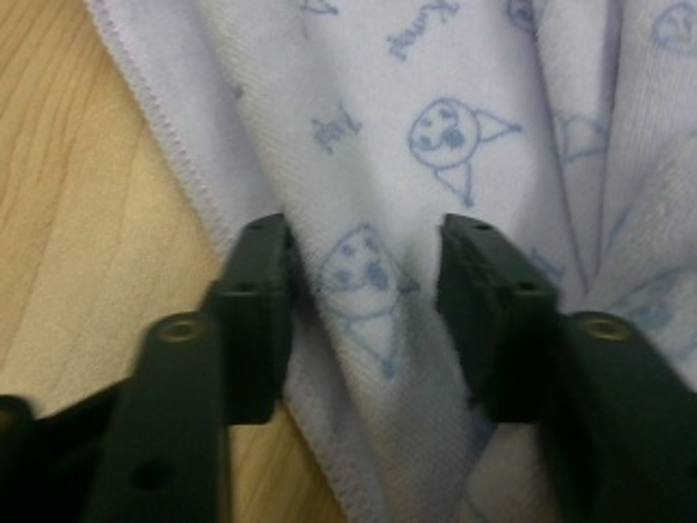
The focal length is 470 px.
What's the as-the-crow-flies distance from the point at <637, 360> to the point at <471, 467>? I need it in mm. Digits only. 40
How far is the point at <358, 332> located from the point at <647, 203>? I need it in mm. Digits only. 70
Estimate depth: the point at <360, 330>. I need it in mm. Digits only. 92
Work out how far the point at <637, 360> is from the camera's viewpoint. I need it in mm. Digits only. 66
Estimate depth: the point at <647, 203>. I need it in mm. Digits only. 104
Is the point at <349, 373> out past 49 mm from the camera? True or false? True
